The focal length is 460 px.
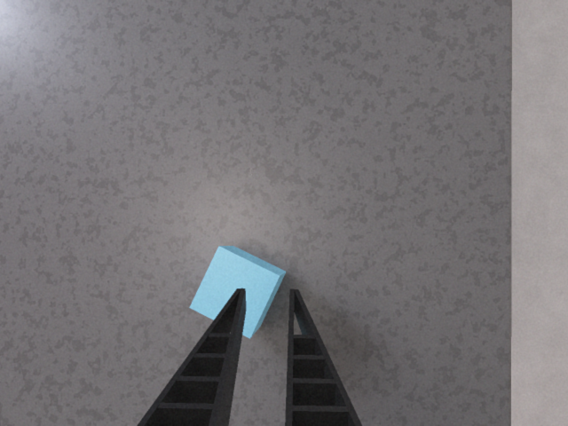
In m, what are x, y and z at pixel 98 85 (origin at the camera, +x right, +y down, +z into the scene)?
(-0.102, -0.070, 0.249)

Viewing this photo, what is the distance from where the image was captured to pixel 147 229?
0.241m

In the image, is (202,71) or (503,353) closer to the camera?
(503,353)

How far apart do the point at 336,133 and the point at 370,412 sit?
140mm

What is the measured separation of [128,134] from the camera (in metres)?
0.246

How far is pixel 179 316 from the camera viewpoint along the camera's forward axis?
237 mm

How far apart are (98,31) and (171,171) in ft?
0.294

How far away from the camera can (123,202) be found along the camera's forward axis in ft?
0.799

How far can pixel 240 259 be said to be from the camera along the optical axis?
0.671ft

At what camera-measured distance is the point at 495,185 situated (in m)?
0.225

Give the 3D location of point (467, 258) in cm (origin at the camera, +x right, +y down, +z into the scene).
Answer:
(9.0, 2.3, 22.4)

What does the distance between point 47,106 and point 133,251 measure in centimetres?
9.4

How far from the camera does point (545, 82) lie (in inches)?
38.24

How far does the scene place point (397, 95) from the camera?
0.765 feet

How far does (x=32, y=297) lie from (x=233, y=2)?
0.192m

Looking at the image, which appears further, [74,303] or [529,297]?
[529,297]

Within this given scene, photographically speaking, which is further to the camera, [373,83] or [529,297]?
[529,297]
